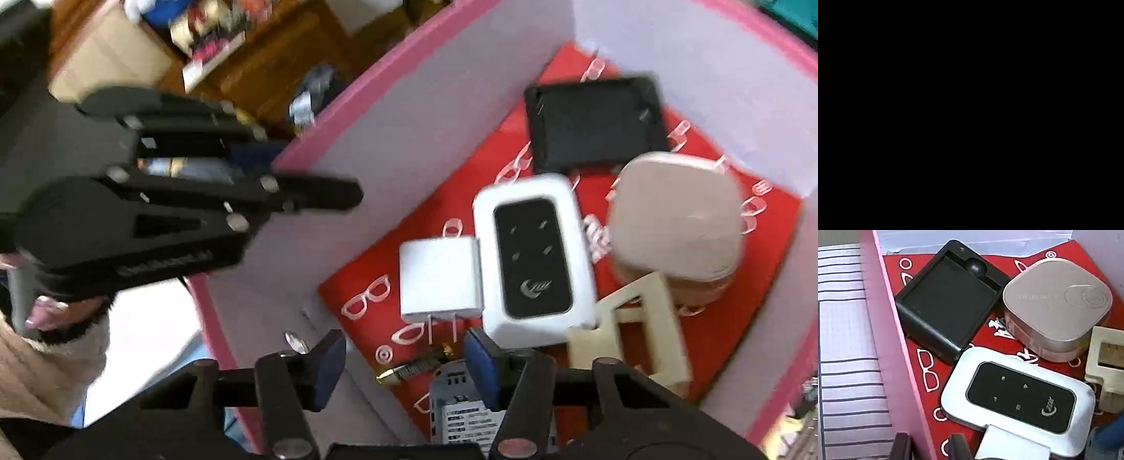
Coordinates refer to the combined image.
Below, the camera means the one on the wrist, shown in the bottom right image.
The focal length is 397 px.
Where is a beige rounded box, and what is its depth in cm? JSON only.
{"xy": [1059, 311], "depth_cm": 27.3}
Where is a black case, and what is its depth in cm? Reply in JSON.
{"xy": [948, 300], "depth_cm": 28.9}
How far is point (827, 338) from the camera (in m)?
0.290
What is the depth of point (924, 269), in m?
0.295
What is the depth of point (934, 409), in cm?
25.4
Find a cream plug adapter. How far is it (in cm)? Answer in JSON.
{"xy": [1122, 359], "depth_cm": 24.4}
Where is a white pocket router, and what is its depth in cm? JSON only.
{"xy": [1019, 404], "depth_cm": 24.6}
